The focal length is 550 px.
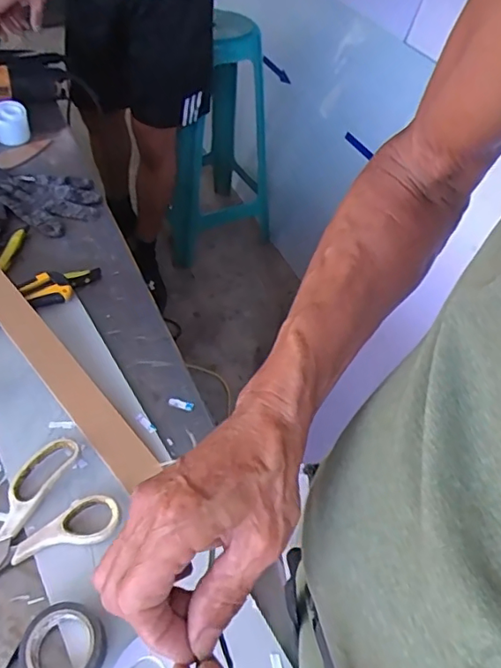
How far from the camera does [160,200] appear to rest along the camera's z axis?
1.693m

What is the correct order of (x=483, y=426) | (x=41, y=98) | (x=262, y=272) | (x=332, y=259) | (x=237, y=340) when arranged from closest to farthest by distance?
(x=483, y=426)
(x=332, y=259)
(x=41, y=98)
(x=237, y=340)
(x=262, y=272)

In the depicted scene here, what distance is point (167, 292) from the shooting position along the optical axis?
1770 millimetres

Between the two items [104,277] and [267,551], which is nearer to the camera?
[267,551]

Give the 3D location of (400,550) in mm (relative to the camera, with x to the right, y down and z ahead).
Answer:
(68, 98, 254)

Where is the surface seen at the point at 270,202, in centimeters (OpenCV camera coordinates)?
(6.8, -46.4, 194.5)

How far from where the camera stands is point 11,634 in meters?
0.409

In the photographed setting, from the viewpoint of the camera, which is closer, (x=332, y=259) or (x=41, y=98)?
(x=332, y=259)

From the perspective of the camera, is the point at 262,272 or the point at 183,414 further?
the point at 262,272

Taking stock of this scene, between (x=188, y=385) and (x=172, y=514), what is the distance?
34.2 centimetres

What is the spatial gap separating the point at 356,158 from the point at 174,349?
71.92 inches

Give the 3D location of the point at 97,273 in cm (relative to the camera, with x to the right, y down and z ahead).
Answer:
(-19.4, -7.6, 69.1)

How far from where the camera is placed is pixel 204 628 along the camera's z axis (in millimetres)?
267

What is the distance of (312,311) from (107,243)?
0.481 metres

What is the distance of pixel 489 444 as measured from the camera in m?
0.243

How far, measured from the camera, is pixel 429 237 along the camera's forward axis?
1.290 ft

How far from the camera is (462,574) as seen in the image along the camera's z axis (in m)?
0.218

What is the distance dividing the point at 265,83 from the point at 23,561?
1.695 meters

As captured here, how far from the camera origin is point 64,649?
40.4 centimetres

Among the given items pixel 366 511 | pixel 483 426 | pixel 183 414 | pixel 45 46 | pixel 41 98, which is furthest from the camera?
pixel 45 46

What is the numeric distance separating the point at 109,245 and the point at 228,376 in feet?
2.848

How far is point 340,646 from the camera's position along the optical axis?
269mm

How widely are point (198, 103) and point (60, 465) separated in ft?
3.682
